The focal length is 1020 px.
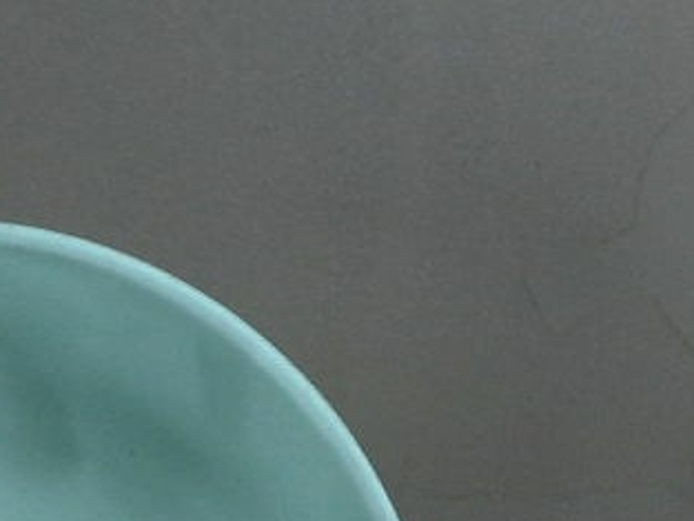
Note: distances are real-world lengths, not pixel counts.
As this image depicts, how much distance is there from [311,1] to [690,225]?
8.7 cm

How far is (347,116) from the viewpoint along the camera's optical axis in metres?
0.202

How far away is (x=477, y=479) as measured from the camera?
205 millimetres

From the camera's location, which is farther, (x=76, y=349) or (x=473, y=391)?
(x=473, y=391)

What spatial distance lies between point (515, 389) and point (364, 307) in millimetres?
33

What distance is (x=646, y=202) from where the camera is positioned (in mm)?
208

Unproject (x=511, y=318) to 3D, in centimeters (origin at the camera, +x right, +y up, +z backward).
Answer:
(3.2, -1.1, -20.6)

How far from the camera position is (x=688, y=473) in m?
0.209

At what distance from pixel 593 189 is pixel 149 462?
101 millimetres

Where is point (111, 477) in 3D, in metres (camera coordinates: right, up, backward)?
(-0.043, -0.040, -0.189)

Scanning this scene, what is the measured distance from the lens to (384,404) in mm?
203

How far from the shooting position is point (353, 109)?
0.663 ft

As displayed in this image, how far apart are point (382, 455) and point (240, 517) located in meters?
0.031

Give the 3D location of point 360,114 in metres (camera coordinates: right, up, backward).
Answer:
(0.003, 0.029, -0.202)

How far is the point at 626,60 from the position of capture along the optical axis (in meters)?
0.208

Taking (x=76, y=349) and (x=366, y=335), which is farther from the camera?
(x=366, y=335)

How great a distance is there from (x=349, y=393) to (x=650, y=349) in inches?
2.36

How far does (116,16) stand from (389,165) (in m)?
0.062

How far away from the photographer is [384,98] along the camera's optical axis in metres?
0.203

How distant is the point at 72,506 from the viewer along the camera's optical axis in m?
0.188
